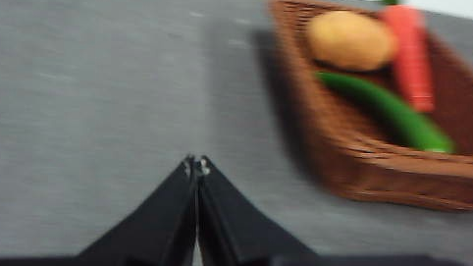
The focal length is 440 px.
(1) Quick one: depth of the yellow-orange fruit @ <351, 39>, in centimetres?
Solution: It's 46.1 cm away.
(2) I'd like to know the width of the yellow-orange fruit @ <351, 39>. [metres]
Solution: Somewhere near 0.063 m.
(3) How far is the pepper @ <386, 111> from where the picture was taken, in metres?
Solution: 0.386 m, roughly.
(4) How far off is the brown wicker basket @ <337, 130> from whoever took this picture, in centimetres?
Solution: The depth is 28.9 cm.
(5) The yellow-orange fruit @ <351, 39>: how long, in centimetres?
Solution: That's around 9.7 cm.
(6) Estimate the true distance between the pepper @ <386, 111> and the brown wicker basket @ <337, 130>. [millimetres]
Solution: Straight line: 121 mm.
